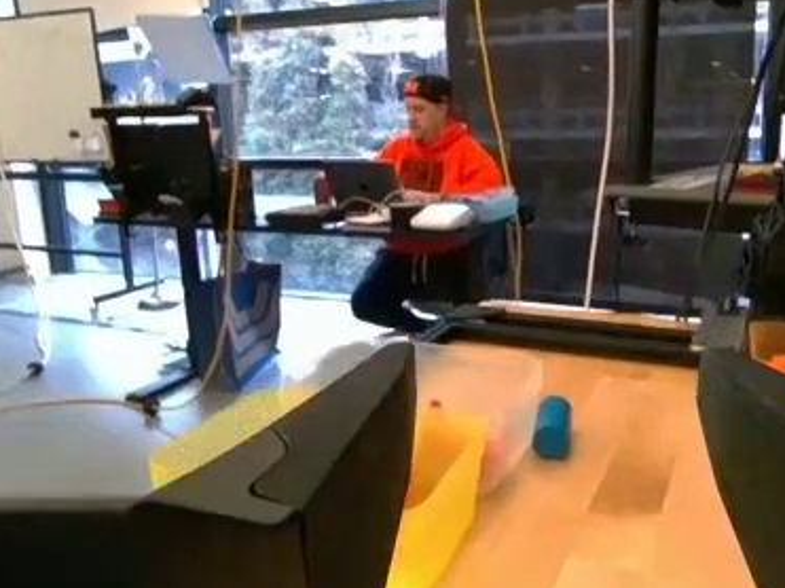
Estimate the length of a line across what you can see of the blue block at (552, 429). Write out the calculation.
True size ~ 5.5 cm
Edges: (552, 396), (552, 460)
Apparent size = 460 - 396 = 64 px
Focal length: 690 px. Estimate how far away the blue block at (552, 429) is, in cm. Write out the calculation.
Depth = focal length * true size / apparent size = 690 * 5.5 / 64 = 59.3 cm
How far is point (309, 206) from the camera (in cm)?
260.4
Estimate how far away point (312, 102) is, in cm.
382.6
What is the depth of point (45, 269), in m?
4.490
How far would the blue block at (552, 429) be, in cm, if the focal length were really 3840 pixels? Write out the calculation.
Depth = focal length * true size / apparent size = 3840 * 5.5 / 64 = 330.0 cm
